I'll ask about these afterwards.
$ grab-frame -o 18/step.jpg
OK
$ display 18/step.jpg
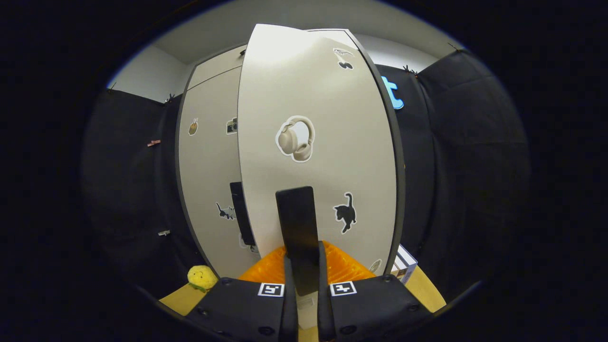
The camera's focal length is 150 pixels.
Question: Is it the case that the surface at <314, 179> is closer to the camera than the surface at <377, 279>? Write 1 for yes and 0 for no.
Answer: 0

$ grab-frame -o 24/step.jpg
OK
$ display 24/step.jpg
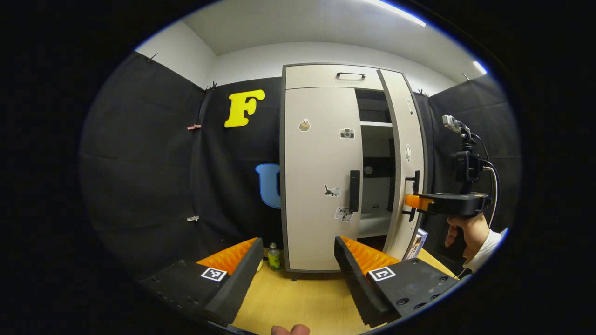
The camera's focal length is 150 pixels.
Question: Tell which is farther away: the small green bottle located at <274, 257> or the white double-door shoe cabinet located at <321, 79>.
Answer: The small green bottle

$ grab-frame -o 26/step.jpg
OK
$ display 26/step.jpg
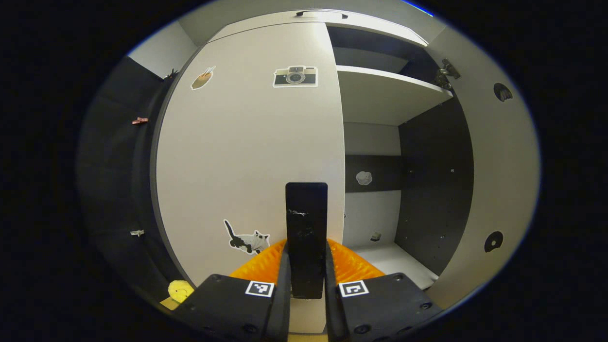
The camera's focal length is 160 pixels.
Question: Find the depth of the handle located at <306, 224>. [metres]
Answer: Approx. 0.111 m

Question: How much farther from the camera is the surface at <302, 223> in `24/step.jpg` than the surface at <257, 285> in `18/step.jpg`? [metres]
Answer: 0.431 m

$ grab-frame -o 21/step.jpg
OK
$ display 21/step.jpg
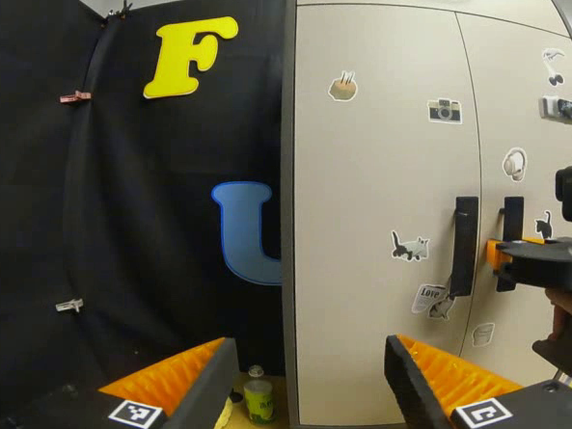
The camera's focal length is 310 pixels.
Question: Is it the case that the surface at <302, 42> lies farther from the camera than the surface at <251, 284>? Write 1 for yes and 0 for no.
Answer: 0

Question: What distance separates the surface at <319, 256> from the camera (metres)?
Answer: Approx. 0.405 m

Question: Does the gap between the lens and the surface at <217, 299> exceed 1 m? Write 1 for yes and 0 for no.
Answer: 0

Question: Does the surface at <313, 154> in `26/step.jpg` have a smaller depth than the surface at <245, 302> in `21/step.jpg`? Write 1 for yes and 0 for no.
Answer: 1

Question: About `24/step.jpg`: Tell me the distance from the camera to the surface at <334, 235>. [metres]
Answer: Approx. 0.488 m

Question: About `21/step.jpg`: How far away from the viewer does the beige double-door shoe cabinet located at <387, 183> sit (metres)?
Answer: Approx. 0.383 m

